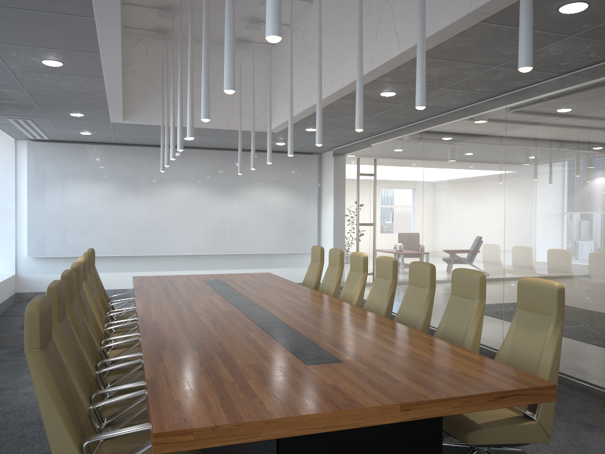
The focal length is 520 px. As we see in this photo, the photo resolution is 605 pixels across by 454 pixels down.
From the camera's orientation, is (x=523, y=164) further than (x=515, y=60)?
Yes

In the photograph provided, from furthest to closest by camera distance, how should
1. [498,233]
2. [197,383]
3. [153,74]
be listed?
[153,74] → [498,233] → [197,383]

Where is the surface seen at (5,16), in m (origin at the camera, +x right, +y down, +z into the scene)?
(-2.44, -1.73, 4.30)

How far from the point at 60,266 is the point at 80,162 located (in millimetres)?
2340

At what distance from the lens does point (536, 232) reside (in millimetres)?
6362

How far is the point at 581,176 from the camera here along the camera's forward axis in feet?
18.9

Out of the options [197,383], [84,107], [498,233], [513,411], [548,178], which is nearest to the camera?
[197,383]

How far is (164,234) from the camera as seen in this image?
12.1 metres

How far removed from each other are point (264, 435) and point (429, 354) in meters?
1.64

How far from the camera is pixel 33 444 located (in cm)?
428

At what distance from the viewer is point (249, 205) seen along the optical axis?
41.8 feet

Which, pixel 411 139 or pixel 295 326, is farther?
pixel 411 139

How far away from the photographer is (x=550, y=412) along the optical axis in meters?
3.76

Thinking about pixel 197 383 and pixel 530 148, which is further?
pixel 530 148

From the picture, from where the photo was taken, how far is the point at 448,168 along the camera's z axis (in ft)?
26.6

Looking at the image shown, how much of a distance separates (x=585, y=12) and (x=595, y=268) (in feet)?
8.89

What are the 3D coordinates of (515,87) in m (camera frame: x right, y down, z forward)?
(2.64, -1.73, 6.49)

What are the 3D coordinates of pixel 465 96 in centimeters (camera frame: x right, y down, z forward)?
(218, -174, 702)

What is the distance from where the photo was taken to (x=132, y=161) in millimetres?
11841

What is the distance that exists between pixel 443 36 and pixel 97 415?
4.12 meters

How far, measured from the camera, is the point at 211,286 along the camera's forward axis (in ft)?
24.1

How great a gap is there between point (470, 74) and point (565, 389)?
3.65 meters

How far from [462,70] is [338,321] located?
3.10 m
